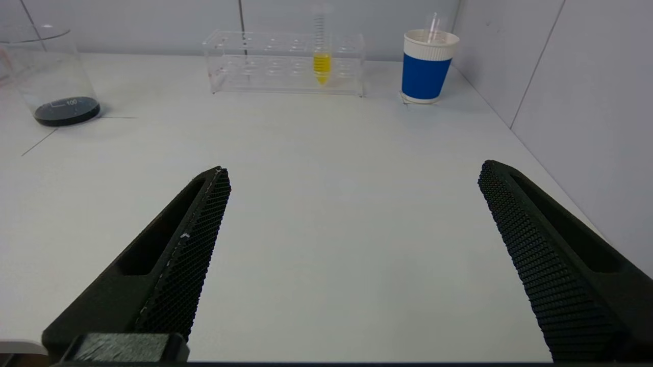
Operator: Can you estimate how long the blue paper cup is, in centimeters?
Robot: About 9.0 centimetres
